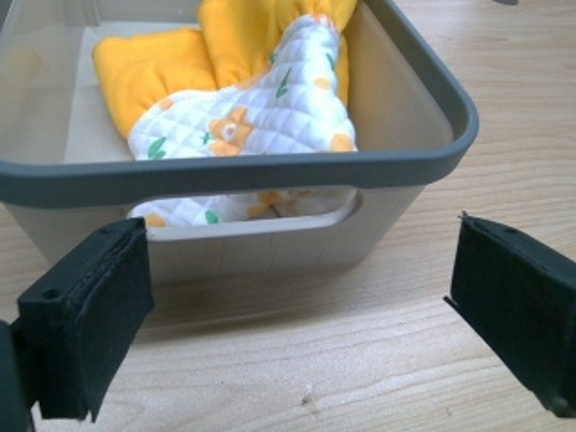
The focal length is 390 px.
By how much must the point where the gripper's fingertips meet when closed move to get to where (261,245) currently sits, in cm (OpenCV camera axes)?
(-1.3, 0.5, 5.3)

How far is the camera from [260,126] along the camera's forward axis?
0.604 ft

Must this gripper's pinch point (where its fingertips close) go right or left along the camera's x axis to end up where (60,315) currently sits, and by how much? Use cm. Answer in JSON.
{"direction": "left", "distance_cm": 3.8}

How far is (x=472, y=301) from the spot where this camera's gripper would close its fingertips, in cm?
4.7

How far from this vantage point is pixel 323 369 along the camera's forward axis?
0.587 ft

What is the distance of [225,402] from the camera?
0.162 metres

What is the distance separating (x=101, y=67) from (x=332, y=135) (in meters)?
0.157

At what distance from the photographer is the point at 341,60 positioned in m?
0.229

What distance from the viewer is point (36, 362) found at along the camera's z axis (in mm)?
61

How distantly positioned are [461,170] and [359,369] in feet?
0.551

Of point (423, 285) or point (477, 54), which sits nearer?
point (423, 285)

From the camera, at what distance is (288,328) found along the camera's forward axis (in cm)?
18.8

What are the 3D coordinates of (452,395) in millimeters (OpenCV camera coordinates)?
(75, 82, 184)

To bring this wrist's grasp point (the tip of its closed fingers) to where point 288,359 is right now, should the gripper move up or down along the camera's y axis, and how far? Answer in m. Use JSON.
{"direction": "down", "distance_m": 0.058}

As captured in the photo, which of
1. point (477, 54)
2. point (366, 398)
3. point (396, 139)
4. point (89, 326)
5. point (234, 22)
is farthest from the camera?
point (477, 54)

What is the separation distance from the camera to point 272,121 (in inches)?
6.86

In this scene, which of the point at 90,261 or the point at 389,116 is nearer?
the point at 90,261

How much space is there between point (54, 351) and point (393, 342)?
6.47 inches

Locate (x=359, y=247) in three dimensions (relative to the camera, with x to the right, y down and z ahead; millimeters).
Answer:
(35, 16, 196)

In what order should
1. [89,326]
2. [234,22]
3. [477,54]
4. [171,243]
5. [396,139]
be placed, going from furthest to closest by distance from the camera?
[477,54]
[234,22]
[396,139]
[171,243]
[89,326]

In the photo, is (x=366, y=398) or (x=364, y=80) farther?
(x=364, y=80)

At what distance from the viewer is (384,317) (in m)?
0.201

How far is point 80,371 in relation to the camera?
2.48 inches

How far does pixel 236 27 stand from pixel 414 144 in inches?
4.91

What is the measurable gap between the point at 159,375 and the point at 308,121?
0.407 feet

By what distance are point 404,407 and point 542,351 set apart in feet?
0.390

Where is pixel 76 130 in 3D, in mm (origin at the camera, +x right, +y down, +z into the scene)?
(-131, -53, 234)
